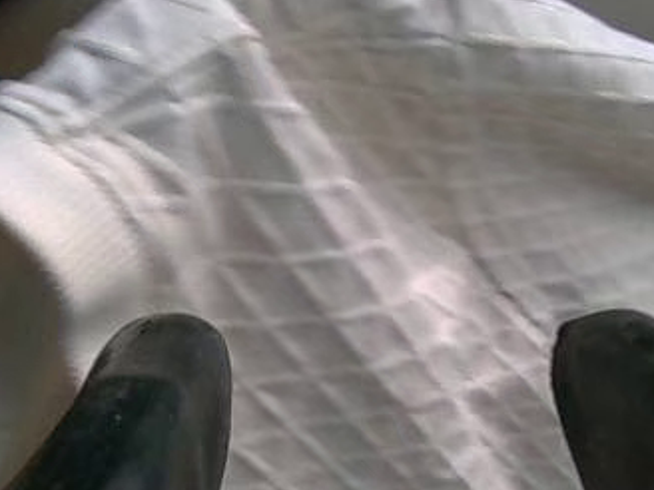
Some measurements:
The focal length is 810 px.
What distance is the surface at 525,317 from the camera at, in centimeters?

20.3cm.

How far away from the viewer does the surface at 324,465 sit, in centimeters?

17.4cm.

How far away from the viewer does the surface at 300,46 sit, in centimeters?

15.2cm.

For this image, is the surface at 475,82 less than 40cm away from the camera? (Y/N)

Y.

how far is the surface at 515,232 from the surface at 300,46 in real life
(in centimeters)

7.3cm.

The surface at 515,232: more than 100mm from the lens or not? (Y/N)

Y.

